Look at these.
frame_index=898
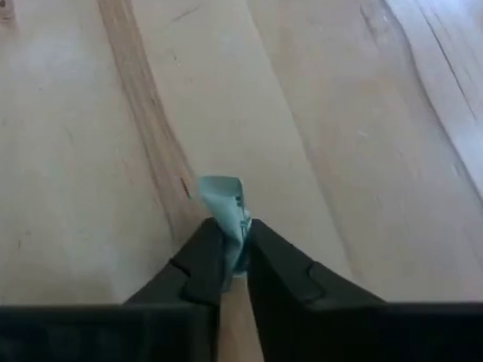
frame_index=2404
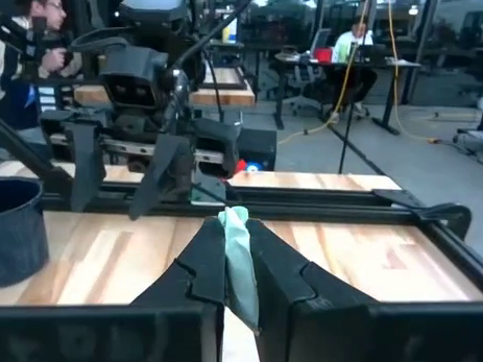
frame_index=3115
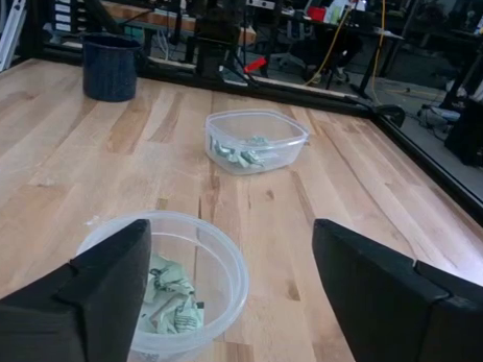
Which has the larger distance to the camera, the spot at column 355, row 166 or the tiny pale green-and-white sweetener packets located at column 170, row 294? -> spot at column 355, row 166
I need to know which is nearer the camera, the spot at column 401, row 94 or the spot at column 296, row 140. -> spot at column 296, row 140
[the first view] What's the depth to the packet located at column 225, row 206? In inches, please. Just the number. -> 4.0
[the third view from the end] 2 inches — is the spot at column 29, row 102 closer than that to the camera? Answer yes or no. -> No.
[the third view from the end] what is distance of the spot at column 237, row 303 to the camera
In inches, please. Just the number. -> 4.3
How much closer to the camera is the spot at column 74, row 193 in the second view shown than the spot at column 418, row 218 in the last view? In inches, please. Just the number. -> 6.8
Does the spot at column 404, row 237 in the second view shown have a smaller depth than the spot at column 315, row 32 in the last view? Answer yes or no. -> Yes.
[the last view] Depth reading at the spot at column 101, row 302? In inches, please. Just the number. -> 2.5
